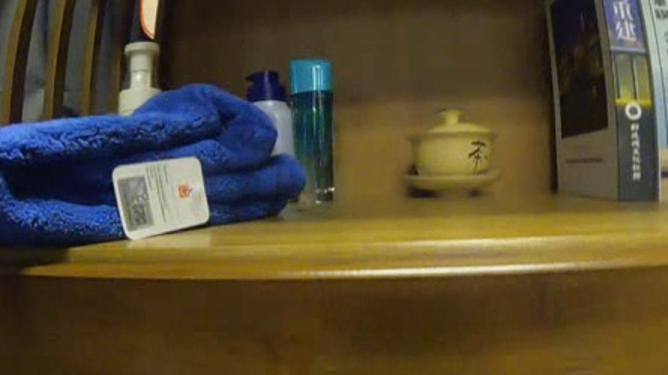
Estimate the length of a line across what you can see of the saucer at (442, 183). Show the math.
Actual size ≈ 7.8 cm
Edge pixels: (407, 184), (494, 180)
Size in pixels = √((494 − 407)² + (184 − 180)²) = 87 px
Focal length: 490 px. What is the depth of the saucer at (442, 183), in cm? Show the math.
Distance from the camera = focal length × actual size / size in pixels = 490 × 7.8 / 87 = 43.9 cm
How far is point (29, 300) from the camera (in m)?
0.160
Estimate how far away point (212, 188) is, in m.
0.230
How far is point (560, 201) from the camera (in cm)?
33.8
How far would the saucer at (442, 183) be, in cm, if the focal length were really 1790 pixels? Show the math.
Distance from the camera = focal length × actual size / size in pixels = 1790 × 7.8 / 87 = 160.5 cm
